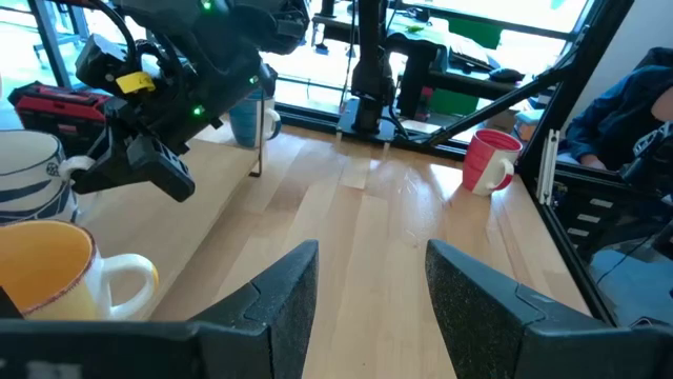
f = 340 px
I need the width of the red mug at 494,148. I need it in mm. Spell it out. Eighty-eight millimetres.
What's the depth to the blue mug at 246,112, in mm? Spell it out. Six hundred twelve millimetres.
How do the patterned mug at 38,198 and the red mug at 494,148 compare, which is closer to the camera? The patterned mug.
